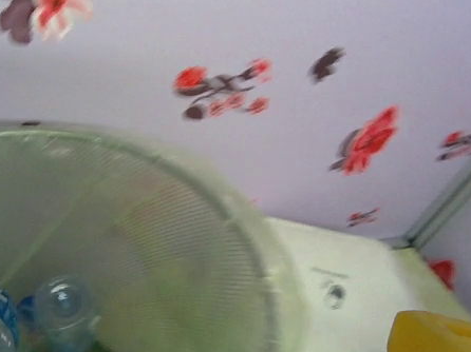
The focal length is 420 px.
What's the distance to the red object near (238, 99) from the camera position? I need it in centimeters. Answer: 46.1
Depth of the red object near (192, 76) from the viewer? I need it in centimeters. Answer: 42.2
